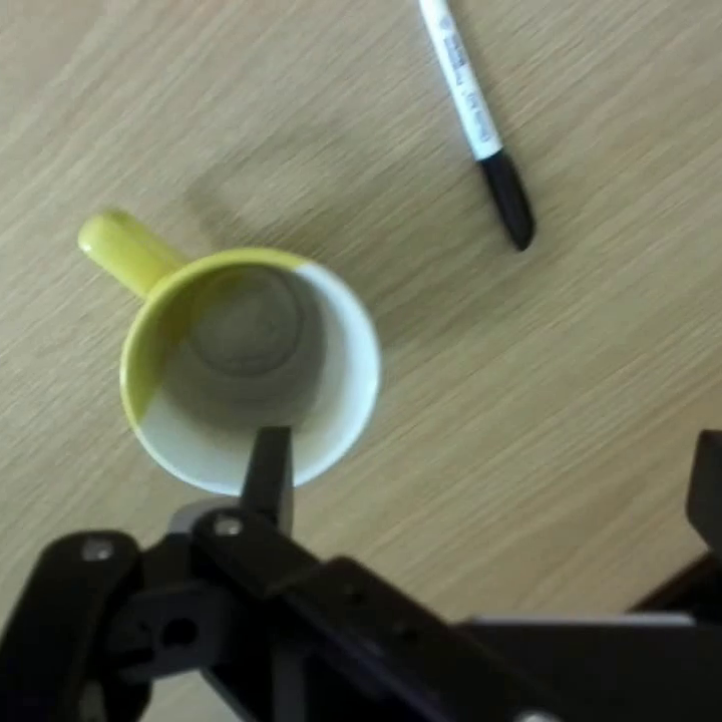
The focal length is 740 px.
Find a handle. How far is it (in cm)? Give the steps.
Location: (125, 249)
Endpoints: (110, 273), (146, 229)
Size in pixels = √((146 - 110)² + (273 - 229)²) = 57 px
Physical size ≈ 2.3 cm
Distance = focal length · physical size / size in pixels = 740 · 2.3 / 57 = 29.9 cm
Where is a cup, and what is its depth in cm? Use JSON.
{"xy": [251, 354], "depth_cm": 38.2}
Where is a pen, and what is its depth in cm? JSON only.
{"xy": [495, 163], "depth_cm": 36.7}
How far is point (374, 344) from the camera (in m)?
0.288
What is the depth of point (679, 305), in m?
0.421
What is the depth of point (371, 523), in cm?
44.2
